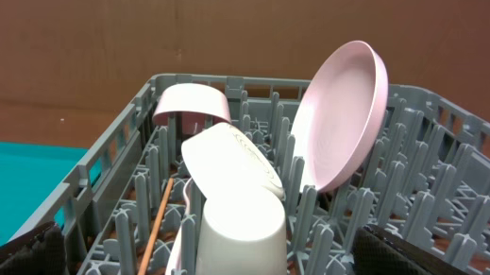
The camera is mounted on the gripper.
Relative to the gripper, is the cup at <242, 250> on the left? No
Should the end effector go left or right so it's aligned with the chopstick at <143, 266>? Left
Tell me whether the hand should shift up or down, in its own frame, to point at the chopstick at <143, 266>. Down
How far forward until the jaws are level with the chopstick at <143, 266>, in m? 0.125 meters
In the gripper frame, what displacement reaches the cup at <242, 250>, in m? Right by 0.021 meters, down by 0.081 meters and forward by 0.072 meters
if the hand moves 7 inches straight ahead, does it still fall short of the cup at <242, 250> No
